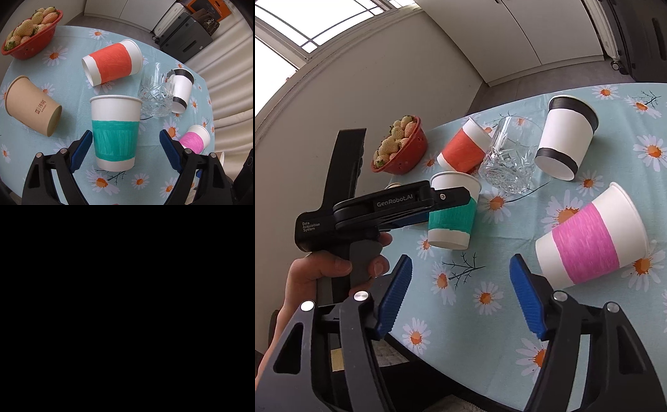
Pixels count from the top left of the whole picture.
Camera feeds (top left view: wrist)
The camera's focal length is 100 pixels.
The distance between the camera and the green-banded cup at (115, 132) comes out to 0.101 m.
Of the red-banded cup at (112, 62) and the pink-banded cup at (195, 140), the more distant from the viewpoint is the pink-banded cup.
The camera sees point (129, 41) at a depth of 0.149 m.
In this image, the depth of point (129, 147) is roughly 0.108 m.
